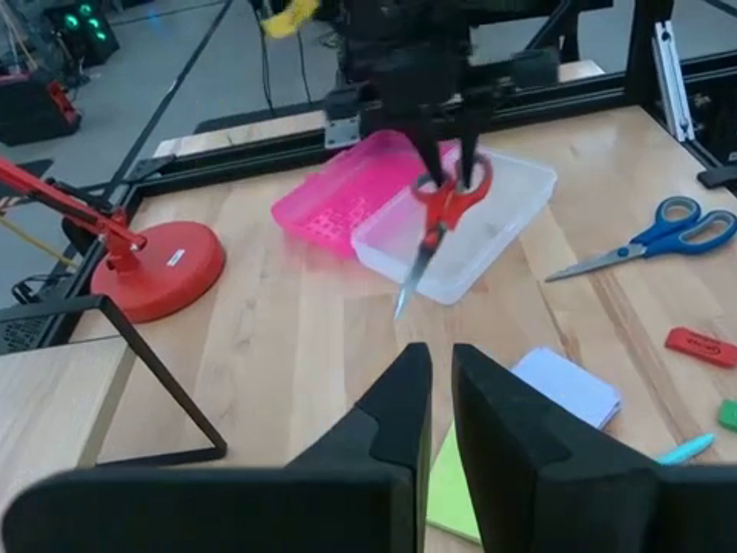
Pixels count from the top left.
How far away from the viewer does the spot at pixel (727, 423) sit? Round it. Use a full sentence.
In this image, the depth of the spot at pixel (727, 423) is roughly 0.32 metres.
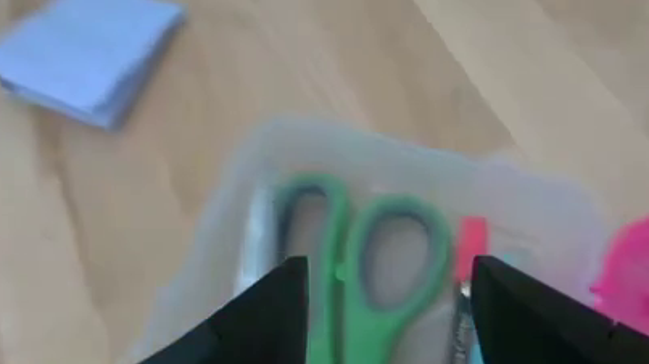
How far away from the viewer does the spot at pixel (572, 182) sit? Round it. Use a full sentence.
In this image, the depth of the spot at pixel (572, 182) is roughly 0.20 metres.
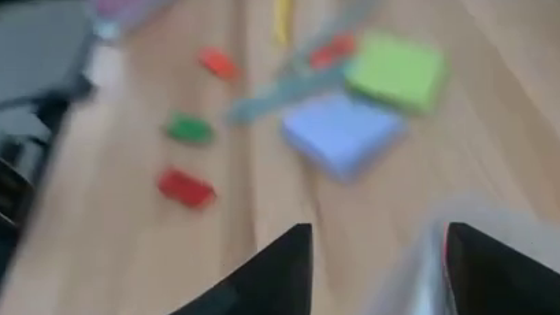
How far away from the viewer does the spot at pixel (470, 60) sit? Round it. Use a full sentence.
In this image, the depth of the spot at pixel (470, 60) is roughly 0.39 metres.
